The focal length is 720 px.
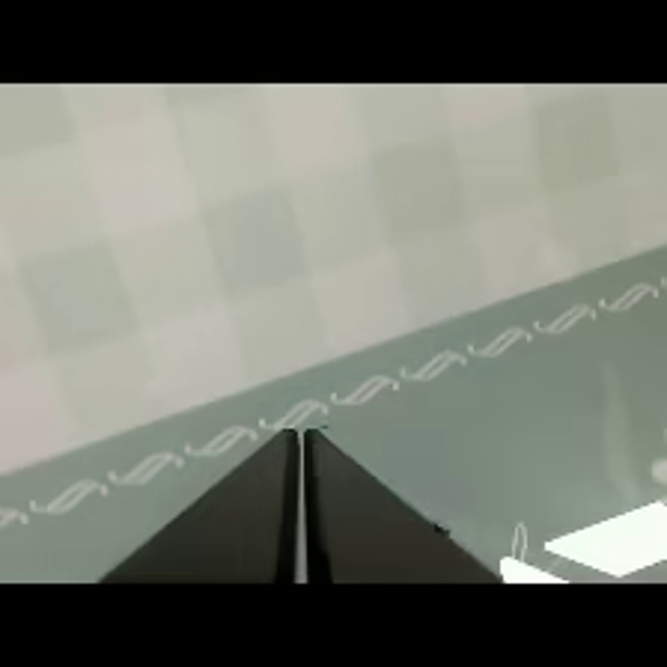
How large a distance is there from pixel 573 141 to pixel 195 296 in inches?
7.53

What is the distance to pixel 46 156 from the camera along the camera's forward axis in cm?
29.1

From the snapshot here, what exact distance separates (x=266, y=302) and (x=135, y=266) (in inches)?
2.31

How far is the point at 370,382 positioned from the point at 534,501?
108 mm

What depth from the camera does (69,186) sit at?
29.5cm

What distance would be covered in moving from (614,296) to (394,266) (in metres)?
0.12

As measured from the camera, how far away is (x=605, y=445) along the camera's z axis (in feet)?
1.20

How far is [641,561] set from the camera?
0.38 metres

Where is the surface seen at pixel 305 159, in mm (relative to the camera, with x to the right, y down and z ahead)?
(-2, -82, 314)

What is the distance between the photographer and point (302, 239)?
1.047 ft

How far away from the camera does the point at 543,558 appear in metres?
0.37

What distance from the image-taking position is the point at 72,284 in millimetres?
302

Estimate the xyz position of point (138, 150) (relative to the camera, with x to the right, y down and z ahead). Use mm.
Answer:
(-72, -81, 298)

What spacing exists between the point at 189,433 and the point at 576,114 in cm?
23.3

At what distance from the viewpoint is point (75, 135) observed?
29.2cm

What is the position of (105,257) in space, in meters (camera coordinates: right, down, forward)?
(-0.087, -0.037, 0.303)

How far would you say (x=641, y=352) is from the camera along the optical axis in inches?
14.22

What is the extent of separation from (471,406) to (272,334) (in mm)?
104
